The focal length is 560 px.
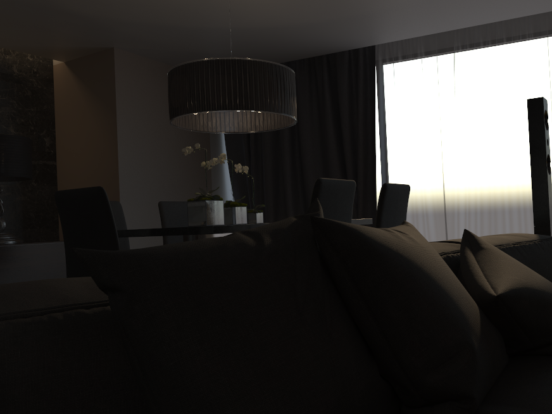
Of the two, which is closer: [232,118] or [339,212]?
[339,212]

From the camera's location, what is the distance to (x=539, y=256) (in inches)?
71.8

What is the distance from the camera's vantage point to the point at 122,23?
16.1 ft

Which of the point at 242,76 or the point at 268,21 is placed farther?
the point at 268,21

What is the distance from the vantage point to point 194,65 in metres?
3.31

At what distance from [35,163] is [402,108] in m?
3.78

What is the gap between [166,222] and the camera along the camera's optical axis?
433 centimetres

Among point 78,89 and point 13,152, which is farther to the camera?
point 78,89

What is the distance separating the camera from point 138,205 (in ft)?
18.7

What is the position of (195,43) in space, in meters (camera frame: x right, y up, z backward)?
(-0.75, 1.55, -5.44)

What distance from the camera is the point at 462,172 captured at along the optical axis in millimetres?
5478

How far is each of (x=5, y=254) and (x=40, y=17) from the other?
1955 mm

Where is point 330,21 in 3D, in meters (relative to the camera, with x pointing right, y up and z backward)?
(0.47, 1.62, -4.85)

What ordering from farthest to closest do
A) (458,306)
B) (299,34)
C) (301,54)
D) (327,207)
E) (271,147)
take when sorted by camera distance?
(271,147) > (301,54) > (299,34) > (327,207) > (458,306)

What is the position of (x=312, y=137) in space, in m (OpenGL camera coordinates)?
(0.41, 0.77, -6.22)

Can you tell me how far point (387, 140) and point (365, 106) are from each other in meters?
0.44

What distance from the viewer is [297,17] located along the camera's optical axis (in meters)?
4.76

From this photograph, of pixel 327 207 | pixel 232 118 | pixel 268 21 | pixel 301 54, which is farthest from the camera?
pixel 301 54

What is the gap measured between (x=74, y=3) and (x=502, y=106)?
384cm

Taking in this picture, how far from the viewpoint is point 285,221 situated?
1.01m

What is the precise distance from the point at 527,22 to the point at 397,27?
4.39ft

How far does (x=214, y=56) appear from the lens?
5.85 metres

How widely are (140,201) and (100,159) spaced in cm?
55
